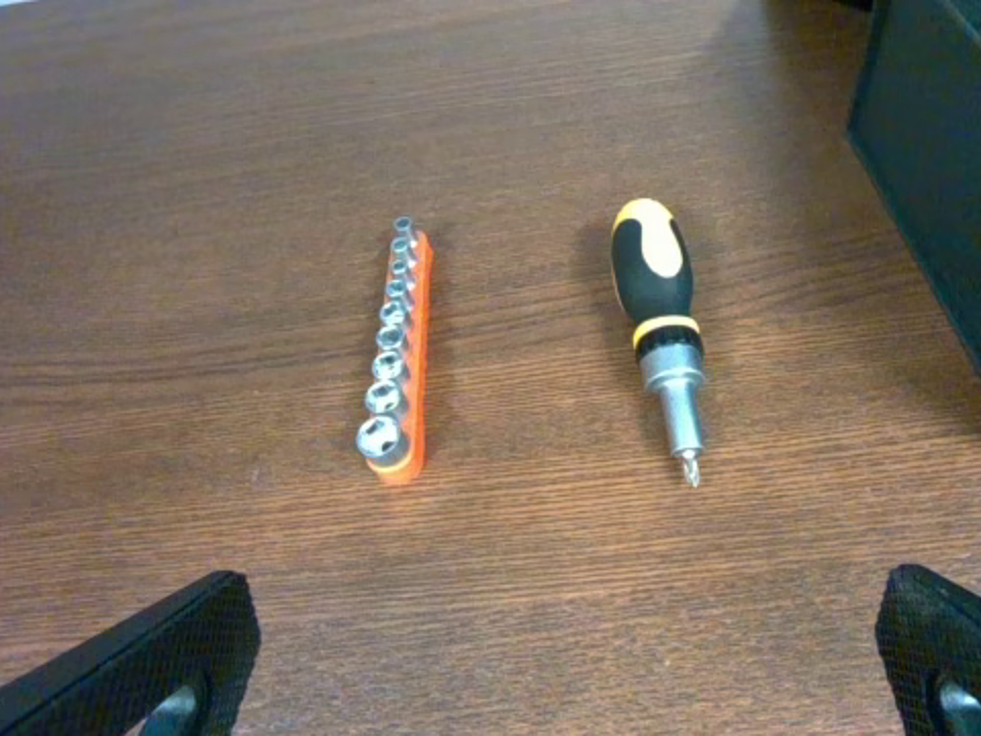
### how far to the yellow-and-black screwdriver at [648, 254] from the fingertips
17.4 centimeters

